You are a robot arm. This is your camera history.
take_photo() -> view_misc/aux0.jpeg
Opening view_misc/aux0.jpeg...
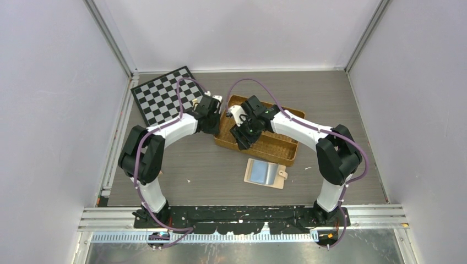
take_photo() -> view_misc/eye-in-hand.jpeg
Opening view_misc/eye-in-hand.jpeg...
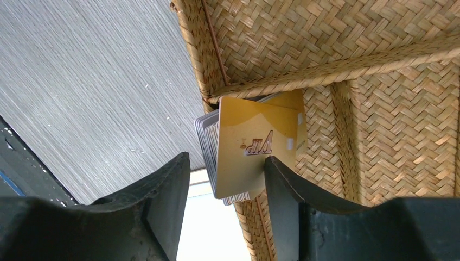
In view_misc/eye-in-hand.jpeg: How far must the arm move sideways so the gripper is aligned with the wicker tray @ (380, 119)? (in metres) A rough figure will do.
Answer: Right by 0.12m.
